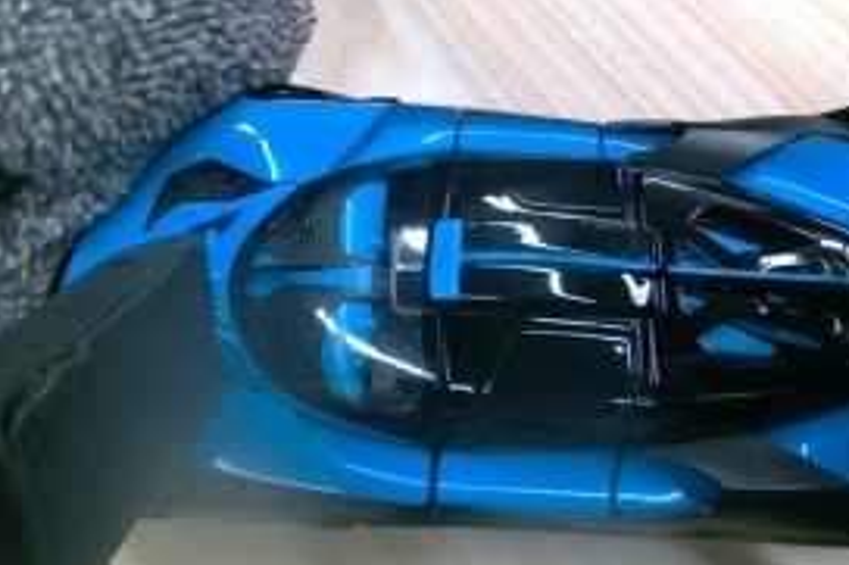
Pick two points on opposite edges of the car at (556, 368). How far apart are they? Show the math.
Actual size ≈ 6.0 cm
Opposite edges: (549, 521), (569, 122)
Size in pixels = √((569 - 549)² + (521 - 122)²) = 400 px
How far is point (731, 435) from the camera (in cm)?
8.9
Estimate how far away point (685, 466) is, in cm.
8.8
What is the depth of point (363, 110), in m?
0.110
